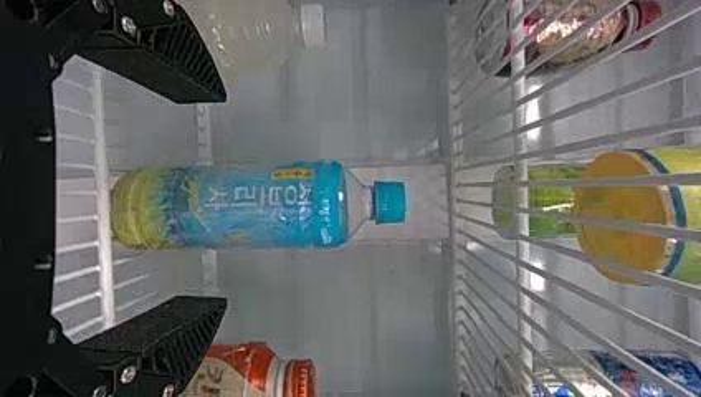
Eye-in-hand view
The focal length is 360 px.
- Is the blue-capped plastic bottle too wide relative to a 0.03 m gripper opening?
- yes
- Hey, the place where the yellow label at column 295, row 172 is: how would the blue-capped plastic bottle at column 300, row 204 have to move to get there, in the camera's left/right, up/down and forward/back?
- left 0.005 m / up 0.021 m / forward 0.010 m
